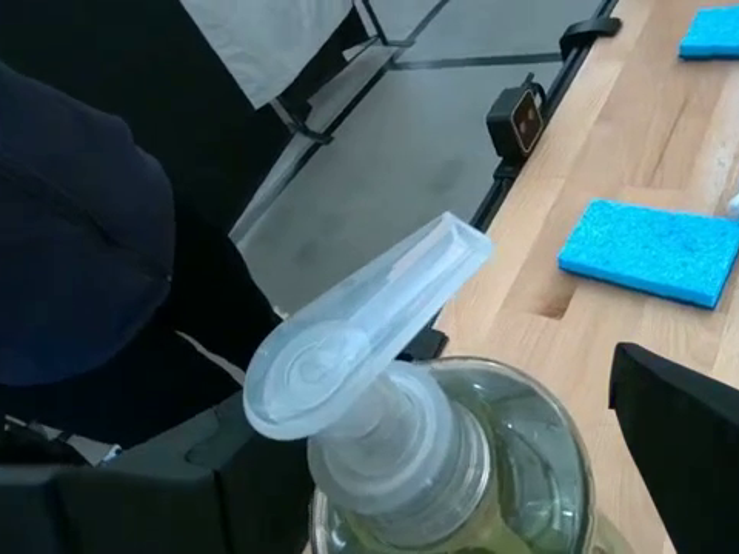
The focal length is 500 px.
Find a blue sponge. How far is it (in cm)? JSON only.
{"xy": [661, 253], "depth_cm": 32.2}
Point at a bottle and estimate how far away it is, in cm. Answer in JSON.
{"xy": [450, 462], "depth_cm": 8.5}
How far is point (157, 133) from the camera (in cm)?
181.4
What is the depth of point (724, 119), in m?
0.393
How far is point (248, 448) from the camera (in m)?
0.065
